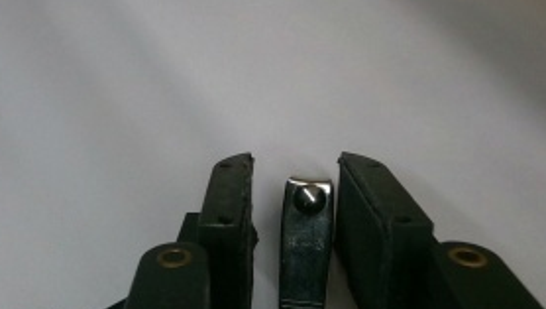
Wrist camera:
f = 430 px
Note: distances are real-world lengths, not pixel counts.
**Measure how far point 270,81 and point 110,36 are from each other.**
56 mm

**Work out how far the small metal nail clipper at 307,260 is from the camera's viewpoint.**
85 mm

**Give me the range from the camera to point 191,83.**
130 mm

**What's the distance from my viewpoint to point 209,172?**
116 mm

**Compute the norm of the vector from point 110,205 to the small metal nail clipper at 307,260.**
58 mm

